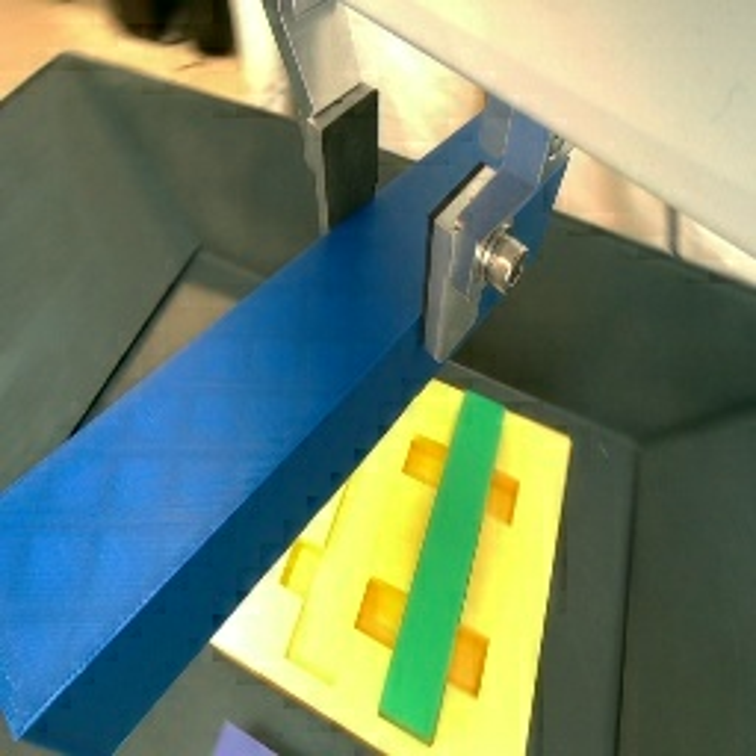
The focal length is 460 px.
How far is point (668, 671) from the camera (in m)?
0.344
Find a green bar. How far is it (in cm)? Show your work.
Pixel: (414, 680)
Endpoints: (419, 560), (471, 572)
Apparent span = sqrt((471 - 419)^2 + (572 - 560)^2) = 53 px
Real span: about 3.7 cm
Distance = focal length * real span / apparent span = 460 * 3.7 / 53 = 32.1 cm
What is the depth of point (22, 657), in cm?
7.9
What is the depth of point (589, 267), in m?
0.397
